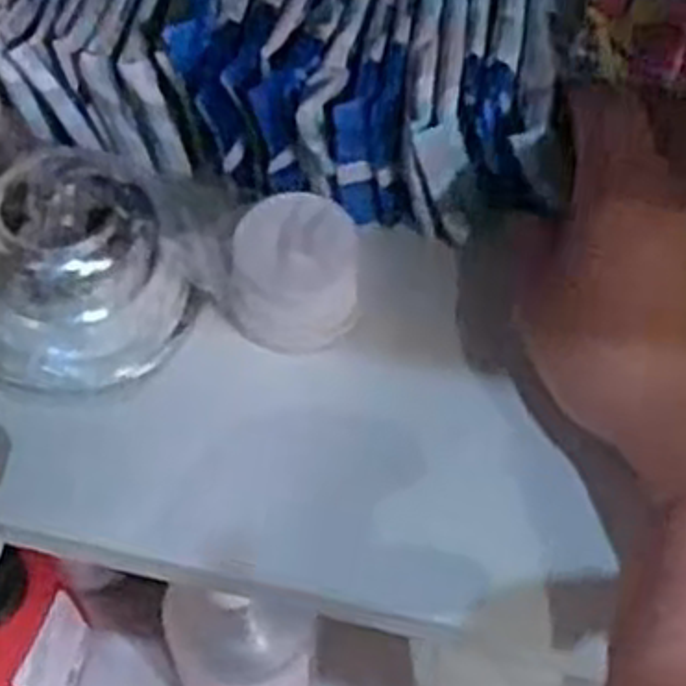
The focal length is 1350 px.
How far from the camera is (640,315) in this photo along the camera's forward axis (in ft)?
1.421

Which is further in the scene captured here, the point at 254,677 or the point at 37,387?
the point at 254,677

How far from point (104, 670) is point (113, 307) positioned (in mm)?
353

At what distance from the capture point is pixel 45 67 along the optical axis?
0.519 meters

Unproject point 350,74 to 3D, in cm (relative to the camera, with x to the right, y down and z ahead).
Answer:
(0.3, -10.1, 50.3)

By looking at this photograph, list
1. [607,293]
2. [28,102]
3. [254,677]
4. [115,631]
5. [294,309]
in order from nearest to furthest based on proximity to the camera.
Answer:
[607,293], [294,309], [28,102], [254,677], [115,631]

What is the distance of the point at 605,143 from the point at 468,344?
95mm

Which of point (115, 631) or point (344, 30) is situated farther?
point (115, 631)

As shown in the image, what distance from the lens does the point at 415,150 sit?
492mm

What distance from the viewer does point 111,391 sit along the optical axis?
0.505 metres

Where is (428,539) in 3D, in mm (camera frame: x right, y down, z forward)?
(29, 68, 475)

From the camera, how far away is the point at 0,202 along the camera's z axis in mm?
490

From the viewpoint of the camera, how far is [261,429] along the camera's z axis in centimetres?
49.8

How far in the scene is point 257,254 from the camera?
0.485 metres

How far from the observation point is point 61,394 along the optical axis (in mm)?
500

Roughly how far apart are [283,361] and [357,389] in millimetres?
30

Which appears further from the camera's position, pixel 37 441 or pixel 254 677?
pixel 254 677

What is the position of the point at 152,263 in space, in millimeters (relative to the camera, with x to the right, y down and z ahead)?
(-72, -30, 509)

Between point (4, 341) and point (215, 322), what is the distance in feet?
0.265

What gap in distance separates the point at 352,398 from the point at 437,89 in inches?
4.70

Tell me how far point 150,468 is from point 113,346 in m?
0.049

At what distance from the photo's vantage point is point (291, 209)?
0.494 meters

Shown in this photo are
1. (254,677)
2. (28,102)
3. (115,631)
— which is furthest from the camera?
(115,631)
